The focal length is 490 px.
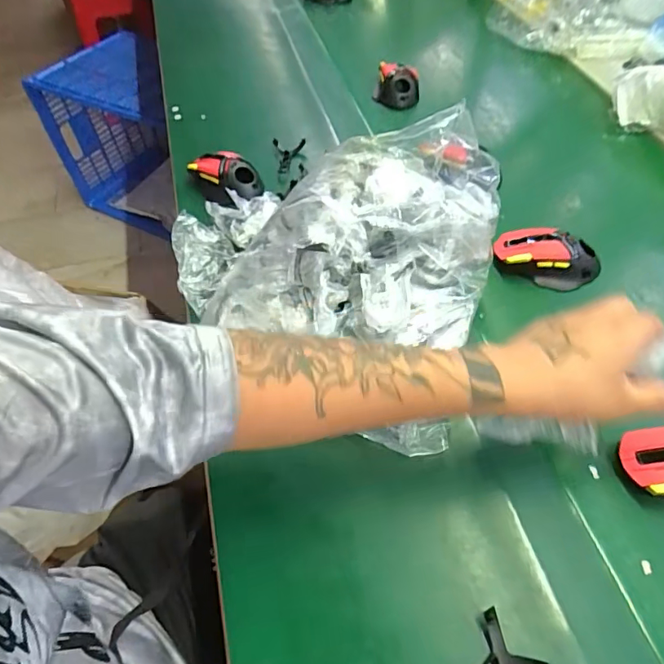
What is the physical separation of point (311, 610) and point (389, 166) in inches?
15.99

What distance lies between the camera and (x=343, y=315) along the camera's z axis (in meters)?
0.459

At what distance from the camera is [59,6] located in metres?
2.060

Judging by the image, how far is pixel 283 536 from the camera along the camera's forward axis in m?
0.414

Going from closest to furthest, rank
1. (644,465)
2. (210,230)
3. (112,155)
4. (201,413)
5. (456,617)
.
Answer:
(201,413) → (456,617) → (644,465) → (210,230) → (112,155)

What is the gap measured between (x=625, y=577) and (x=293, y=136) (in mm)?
819

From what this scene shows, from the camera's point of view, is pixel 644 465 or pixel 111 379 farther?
pixel 644 465

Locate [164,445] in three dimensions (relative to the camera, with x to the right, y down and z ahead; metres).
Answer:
(-0.108, 0.073, 0.315)

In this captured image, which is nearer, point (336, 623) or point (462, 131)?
point (336, 623)

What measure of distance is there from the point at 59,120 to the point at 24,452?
1.591 metres

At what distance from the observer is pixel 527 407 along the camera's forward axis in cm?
34.1

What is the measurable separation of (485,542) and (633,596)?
0.380 ft

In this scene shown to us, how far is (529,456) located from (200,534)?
12.66 inches

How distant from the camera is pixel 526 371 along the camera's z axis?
1.123 feet

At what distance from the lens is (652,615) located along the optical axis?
0.364 meters

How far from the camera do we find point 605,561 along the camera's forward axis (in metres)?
0.385

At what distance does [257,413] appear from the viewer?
332mm

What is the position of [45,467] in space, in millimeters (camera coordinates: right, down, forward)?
(-153, 73, 263)

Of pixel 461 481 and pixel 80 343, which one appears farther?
pixel 461 481

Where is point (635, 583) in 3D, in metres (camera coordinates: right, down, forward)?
(0.238, 0.197, 0.376)

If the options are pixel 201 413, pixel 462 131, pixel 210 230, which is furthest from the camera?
pixel 210 230

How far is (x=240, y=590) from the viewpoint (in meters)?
0.387

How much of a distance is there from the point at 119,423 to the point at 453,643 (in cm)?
28.6
